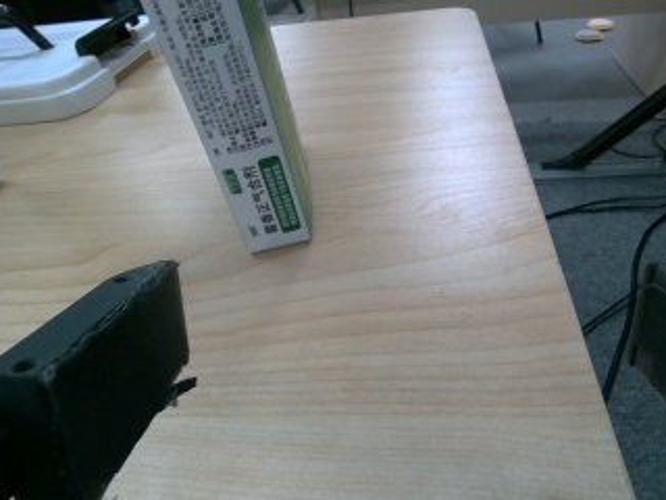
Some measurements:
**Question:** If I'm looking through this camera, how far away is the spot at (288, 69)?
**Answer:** About 36.9 cm.

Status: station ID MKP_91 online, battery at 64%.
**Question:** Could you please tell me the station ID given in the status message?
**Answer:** MKP_91

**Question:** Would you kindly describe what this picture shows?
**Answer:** A white and green box with Chinese text stands on a light wooden table, with dark gripper fingers at the edges of the view and cables on a grey floor to the right.

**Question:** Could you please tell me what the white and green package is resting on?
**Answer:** It is on the light wooden table.

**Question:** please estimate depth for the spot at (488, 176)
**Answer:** About 21.7 cm.

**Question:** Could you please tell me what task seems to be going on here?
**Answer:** Possibly reaching for an item on a table

